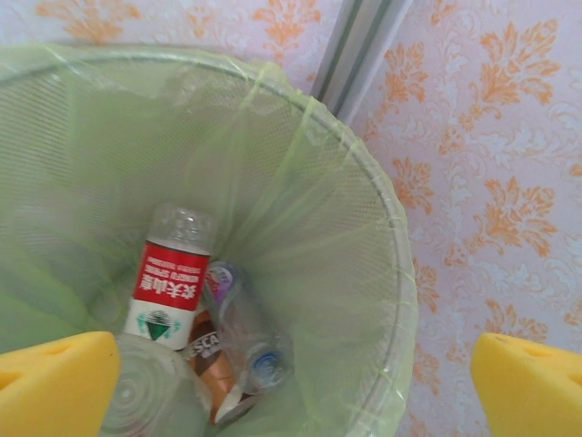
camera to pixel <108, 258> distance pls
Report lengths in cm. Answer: 34.5 cm
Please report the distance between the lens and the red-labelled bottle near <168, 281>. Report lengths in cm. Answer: 31.3 cm
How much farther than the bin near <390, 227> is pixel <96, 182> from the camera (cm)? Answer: 7.8 cm
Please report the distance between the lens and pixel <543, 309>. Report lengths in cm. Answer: 22.4 cm
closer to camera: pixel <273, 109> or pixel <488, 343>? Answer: pixel <488, 343>
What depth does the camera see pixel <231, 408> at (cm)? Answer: 33.2 cm
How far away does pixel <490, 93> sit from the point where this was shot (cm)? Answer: 22.9 cm
